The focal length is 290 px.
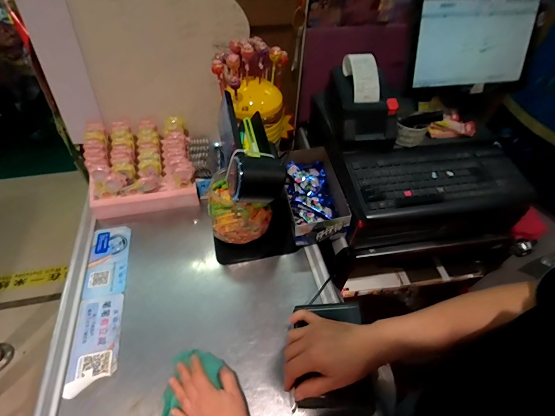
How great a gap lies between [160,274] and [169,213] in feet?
0.559

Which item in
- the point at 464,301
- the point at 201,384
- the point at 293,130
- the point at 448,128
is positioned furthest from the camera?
the point at 293,130

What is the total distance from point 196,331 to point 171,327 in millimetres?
46

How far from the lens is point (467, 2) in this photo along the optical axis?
55.7cm

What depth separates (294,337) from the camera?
0.401 m

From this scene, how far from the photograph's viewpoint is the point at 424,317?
14.52 inches

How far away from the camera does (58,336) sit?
52.4 cm

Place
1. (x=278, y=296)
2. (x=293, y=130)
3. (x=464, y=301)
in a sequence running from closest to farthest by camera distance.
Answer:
1. (x=464, y=301)
2. (x=278, y=296)
3. (x=293, y=130)

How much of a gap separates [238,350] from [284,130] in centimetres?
58.4

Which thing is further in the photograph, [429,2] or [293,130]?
[293,130]

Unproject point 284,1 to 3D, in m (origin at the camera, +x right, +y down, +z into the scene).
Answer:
(0.016, -0.442, 0.621)

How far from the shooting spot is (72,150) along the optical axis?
0.764 meters

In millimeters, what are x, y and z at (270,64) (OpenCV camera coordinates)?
(-15, -299, 607)

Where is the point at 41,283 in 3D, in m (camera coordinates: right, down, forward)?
(-1.142, 0.367, 1.405)

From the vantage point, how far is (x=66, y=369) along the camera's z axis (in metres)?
0.493

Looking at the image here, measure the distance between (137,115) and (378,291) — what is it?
787 millimetres

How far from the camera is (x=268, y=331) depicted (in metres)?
0.545

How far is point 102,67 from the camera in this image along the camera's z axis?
62.1 centimetres

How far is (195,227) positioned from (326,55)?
619mm

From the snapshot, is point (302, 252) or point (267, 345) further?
point (302, 252)

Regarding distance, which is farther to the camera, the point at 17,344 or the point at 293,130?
the point at 17,344

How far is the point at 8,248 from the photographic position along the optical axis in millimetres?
1709

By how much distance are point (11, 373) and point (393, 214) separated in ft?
5.174
